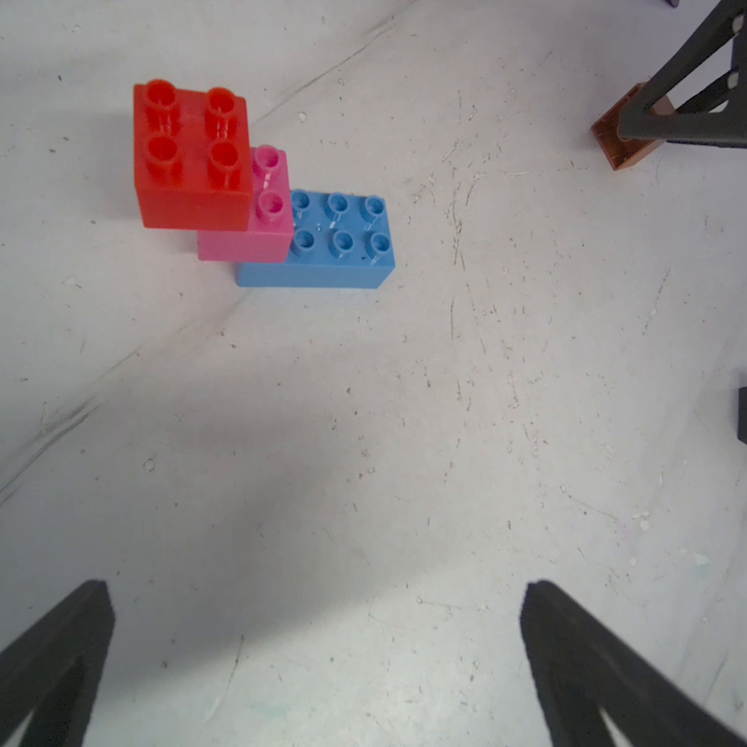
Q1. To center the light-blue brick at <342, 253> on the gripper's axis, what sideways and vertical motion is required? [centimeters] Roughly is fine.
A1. The gripper should go 1 centimeter right and 5 centimeters up.

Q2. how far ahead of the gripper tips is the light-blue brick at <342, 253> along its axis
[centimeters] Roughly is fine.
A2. Around 10 centimeters forward.

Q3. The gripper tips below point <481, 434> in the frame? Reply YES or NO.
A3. YES.

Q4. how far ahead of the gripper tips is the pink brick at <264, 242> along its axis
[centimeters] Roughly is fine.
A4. Around 8 centimeters forward.

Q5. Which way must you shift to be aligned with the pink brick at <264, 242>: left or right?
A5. My answer: left.

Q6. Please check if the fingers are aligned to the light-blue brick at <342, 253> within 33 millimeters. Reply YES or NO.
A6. NO

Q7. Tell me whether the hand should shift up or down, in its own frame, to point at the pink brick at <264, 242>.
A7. For pointing at the pink brick at <264, 242>, the required vertical shift in the gripper's frame is up.

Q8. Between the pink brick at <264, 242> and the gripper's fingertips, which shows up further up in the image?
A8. The pink brick at <264, 242> is further up in the image.

